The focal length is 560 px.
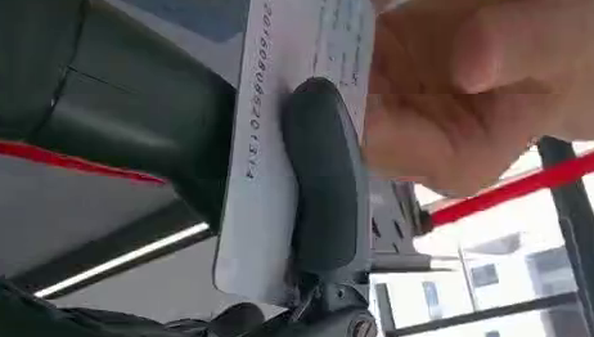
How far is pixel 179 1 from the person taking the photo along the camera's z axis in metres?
1.869

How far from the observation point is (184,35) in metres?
2.054

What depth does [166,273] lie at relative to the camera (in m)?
3.561

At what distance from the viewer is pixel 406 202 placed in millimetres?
1409

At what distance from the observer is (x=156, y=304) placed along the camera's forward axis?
3528 millimetres

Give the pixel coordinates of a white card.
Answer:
[292,77]

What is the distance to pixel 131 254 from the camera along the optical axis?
373.4 centimetres
